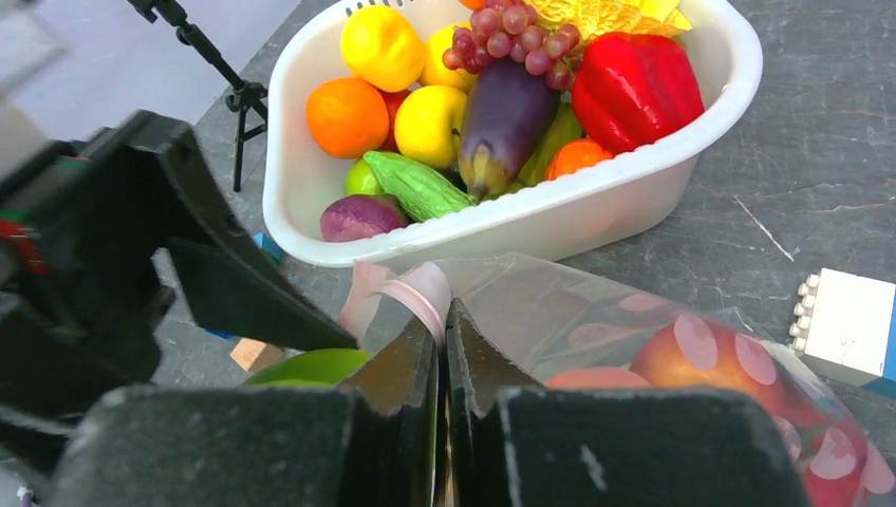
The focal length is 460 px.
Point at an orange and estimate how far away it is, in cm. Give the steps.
Location: (347, 115)
Edge pixels: (334, 79), (360, 155)
Apparent span = √((360 - 334)² + (155 - 79)²) = 80 px
Actual span ≈ 6.8 cm
Depth = focal length × actual span / apparent span = 460 × 6.8 / 80 = 39.1 cm
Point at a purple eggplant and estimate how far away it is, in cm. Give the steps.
Location: (511, 105)
Edge pixels: (466, 113), (534, 150)
Apparent span = √((534 - 466)² + (150 - 113)²) = 77 px
Actual span ≈ 6.0 cm
Depth = focal length × actual span / apparent span = 460 × 6.0 / 77 = 35.8 cm
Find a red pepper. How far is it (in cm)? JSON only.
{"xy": [636, 89], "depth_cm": 28.2}
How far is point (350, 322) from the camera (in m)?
0.21
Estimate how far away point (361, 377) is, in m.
0.08
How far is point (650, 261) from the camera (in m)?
0.38
